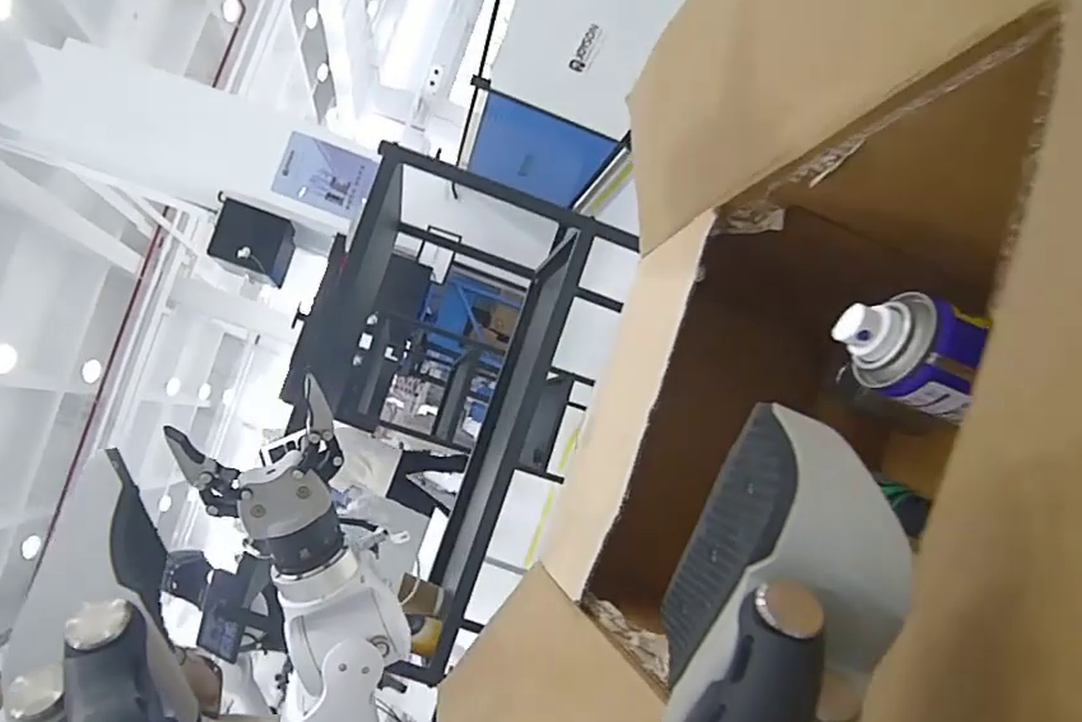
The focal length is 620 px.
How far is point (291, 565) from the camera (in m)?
0.502
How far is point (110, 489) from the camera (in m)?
0.101
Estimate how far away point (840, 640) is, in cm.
7.7
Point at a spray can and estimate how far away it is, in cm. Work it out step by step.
Location: (904, 339)
Edge pixels: (888, 400), (928, 295)
Apparent size = √((928 - 888)² + (400 - 295)²) = 112 px
True size ≈ 4.6 cm
Depth = focal length · true size / apparent size = 620 · 4.6 / 112 = 25.5 cm
